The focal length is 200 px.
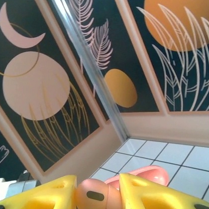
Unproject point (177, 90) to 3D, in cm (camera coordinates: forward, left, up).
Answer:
(65.4, -23.6, 4.6)

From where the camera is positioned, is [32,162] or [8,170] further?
[32,162]

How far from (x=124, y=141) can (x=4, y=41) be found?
2.041ft

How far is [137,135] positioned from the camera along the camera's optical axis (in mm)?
919

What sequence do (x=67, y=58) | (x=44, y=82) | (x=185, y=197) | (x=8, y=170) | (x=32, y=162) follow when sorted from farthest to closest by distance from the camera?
(x=67, y=58) → (x=44, y=82) → (x=32, y=162) → (x=8, y=170) → (x=185, y=197)

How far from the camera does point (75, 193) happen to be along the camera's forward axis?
0.08m

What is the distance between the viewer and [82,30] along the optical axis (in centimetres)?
81.2

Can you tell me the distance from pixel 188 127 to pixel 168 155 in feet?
0.39

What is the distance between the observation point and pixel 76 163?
80.6 centimetres

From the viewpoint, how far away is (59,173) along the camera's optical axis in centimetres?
75.7

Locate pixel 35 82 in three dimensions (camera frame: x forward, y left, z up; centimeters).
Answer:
(72.4, 25.4, 8.1)

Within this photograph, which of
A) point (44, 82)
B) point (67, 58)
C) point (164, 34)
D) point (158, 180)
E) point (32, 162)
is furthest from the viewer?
point (67, 58)

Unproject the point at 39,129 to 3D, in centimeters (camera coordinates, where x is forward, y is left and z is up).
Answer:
(72.1, 24.1, -9.4)

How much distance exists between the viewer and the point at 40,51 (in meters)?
0.74

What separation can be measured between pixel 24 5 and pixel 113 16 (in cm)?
32.7

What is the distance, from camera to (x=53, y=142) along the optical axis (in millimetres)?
752

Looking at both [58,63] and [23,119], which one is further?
[58,63]

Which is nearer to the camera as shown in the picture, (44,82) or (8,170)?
(8,170)

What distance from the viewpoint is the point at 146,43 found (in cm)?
64.5

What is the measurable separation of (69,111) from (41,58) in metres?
0.23

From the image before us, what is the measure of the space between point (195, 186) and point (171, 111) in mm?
270

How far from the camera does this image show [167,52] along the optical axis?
24.11 inches

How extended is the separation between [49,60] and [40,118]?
0.23 metres
